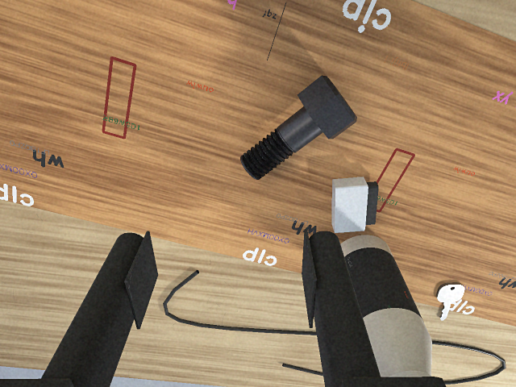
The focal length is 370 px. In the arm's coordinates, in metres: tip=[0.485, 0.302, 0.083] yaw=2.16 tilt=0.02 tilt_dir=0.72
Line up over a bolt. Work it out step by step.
Bolt: pixel (301, 127)
Going straight down, the gripper lands at: (240, 131)
Gap right in the image ≈ 0.037 m
Gap up in the image ≈ 0.012 m
Image right, in the arm's axes = (cos(yaw), sin(yaw)) = (cos(2.16), sin(2.16)) = (-0.556, 0.831)
Image up, in the arm's axes = (-sin(yaw), cos(yaw)) = (-0.831, -0.556)
Move = gap right × image right + gap up × image up = 0.037 × (-0.556, 0.831) + 0.012 × (-0.831, -0.556) = (-0.031, 0.024) m
Goal = tip + move = (0.485, 0.302) + (-0.031, 0.024) = (0.454, 0.326) m
Distance to move = √((-0.031)² + 0.024²) = 0.039 m
Lined up before moving (within 0.02 m)? 0.039 ≥ 0.02, so no
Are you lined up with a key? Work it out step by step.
Key: pixel (449, 296)
Going straight down, the gripper lands at: (240, 131)
Gap right in the image ≈ 0.174 m
Gap up in the image ≈ -0.152 m
Image right, in the arm's axes = (cos(yaw), sin(yaw)) = (cos(2.16), sin(2.16)) = (-0.556, 0.831)
Image up, in the arm's axes = (-sin(yaw), cos(yaw)) = (-0.831, -0.556)
Move = gap right × image right + gap up × image up = 0.174 × (-0.556, 0.831) + (-0.152) × (-0.831, -0.556) = (0.030, 0.229) m
Goal = tip + move = (0.485, 0.302) + (0.030, 0.229) = (0.515, 0.531) m
Distance to move = √(0.030² + 0.229²) = 0.231 m
Lined up (within 0.02 m)? 0.231 ≥ 0.02, so no
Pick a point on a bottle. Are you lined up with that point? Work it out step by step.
Bottle: pixel (388, 309)
Going straight down, the gripper lands at: (240, 131)
Gap right in the image ≈ 0.089 m
Gap up in the image ≈ -0.087 m
Image right, in the arm's axes = (cos(yaw), sin(yaw)) = (cos(2.16), sin(2.16)) = (-0.556, 0.831)
Image up, in the arm's axes = (-sin(yaw), cos(yaw)) = (-0.831, -0.556)
Move = gap right × image right + gap up × image up = 0.089 × (-0.556, 0.831) + (-0.087) × (-0.831, -0.556) = (0.023, 0.122) m
Goal = tip + move = (0.485, 0.302) + (0.023, 0.122) = (0.508, 0.424) m
Distance to move = √(0.023² + 0.122²) = 0.124 m
Lined up (within 0.02 m)? 0.124 ≥ 0.02, so no
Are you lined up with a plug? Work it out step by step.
Plug: pixel (353, 204)
Going straight down, the gripper lands at: (240, 131)
Gap right in the image ≈ 0.076 m
Gap up in the image ≈ -0.050 m
Image right, in the arm's axes = (cos(yaw), sin(yaw)) = (cos(2.16), sin(2.16)) = (-0.556, 0.831)
Image up, in the arm's axes = (-sin(yaw), cos(yaw)) = (-0.831, -0.556)
Move = gap right × image right + gap up × image up = 0.076 × (-0.556, 0.831) + (-0.050) × (-0.831, -0.556) = (-0.001, 0.091) m
Goal = tip + move = (0.485, 0.302) + (-0.001, 0.091) = (0.484, 0.393) m
Distance to move = √((-0.001)² + 0.091²) = 0.091 m
Lined up (within 0.02 m)? 0.091 ≥ 0.02, so no
